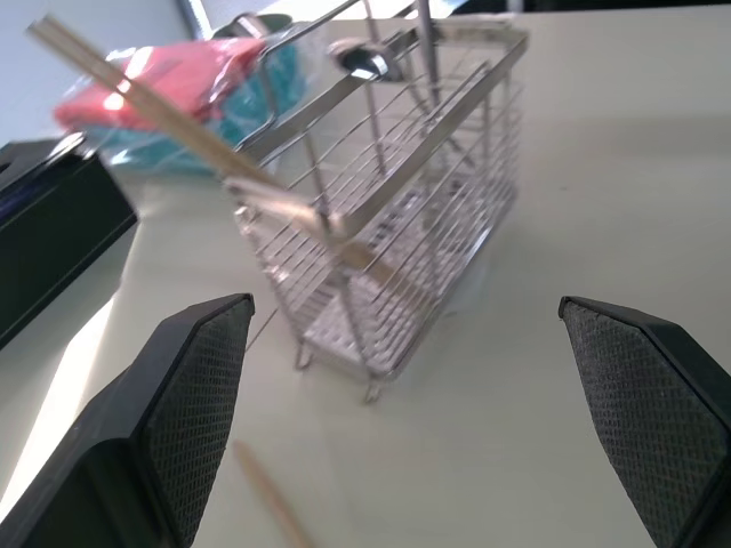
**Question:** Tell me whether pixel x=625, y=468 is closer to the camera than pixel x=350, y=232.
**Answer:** Yes

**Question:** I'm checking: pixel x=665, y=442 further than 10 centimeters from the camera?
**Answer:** No

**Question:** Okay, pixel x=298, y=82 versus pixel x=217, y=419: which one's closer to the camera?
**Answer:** Pixel x=217, y=419

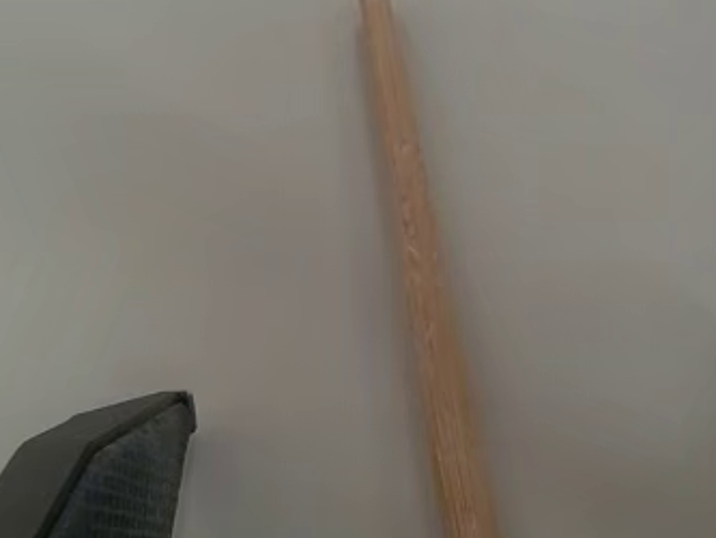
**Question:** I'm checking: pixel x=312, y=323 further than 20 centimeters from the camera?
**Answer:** No

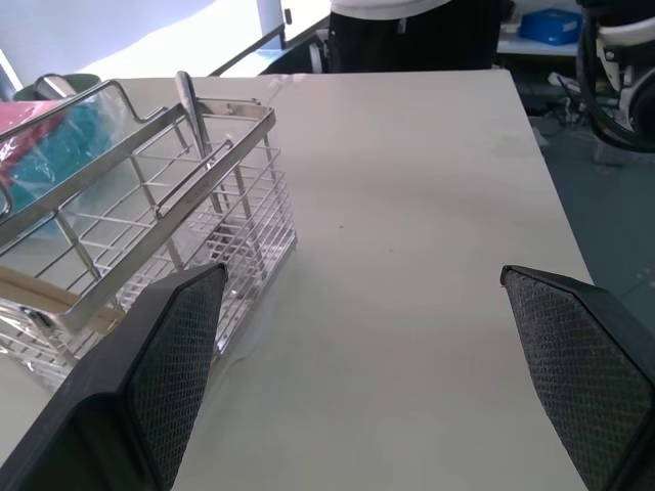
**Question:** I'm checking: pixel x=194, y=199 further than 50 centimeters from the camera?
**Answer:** No

